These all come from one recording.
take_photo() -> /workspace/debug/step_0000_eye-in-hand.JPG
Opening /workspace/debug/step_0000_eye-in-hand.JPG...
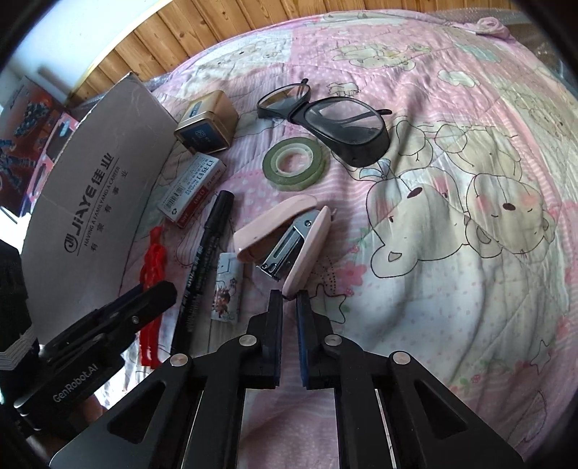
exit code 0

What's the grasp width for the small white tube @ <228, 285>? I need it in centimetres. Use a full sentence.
The small white tube @ <228, 285> has a width of 1.8cm.
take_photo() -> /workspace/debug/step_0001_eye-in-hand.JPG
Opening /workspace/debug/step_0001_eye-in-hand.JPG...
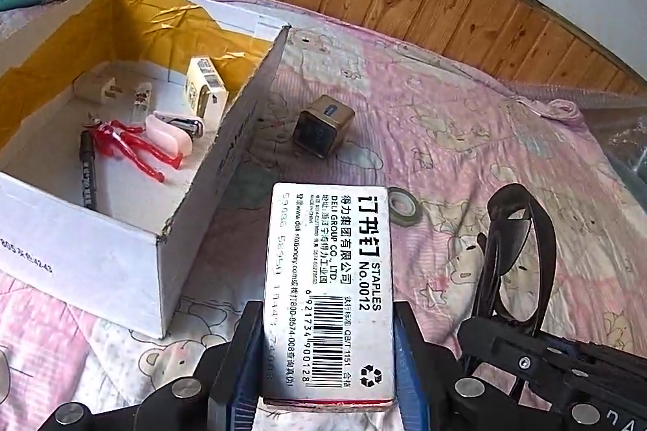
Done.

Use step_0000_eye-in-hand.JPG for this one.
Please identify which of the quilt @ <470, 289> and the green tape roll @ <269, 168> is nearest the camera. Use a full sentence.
Checking the quilt @ <470, 289> against the green tape roll @ <269, 168>, the one with less depth is the quilt.
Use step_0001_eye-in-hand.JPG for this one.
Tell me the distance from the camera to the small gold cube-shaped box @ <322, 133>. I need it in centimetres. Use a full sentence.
Seen from the camera, the small gold cube-shaped box @ <322, 133> lies at a depth of 42.9cm.
